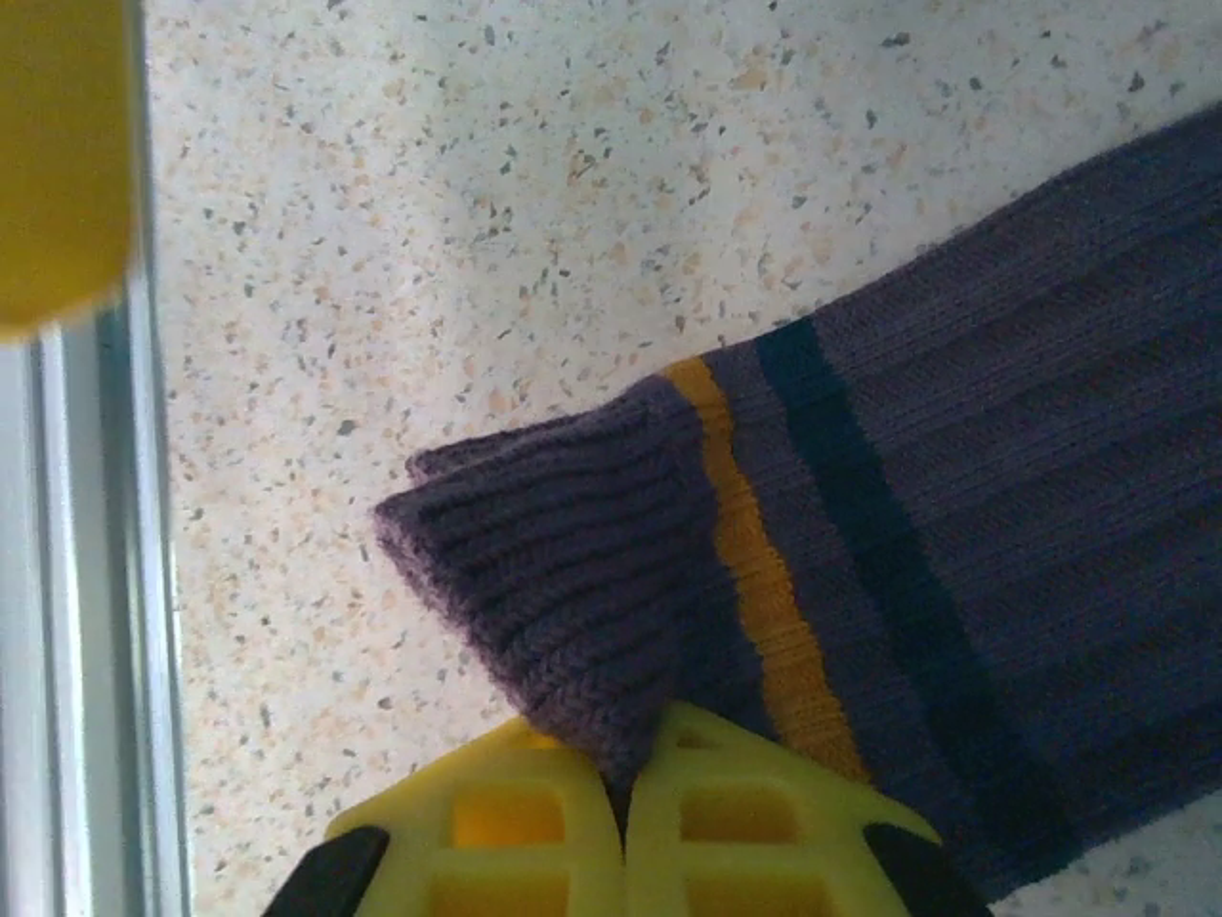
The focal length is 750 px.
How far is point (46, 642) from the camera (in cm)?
21.6
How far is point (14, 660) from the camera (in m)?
0.222
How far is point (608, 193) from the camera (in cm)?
14.3
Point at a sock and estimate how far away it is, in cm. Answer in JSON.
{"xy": [902, 530], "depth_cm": 10.9}
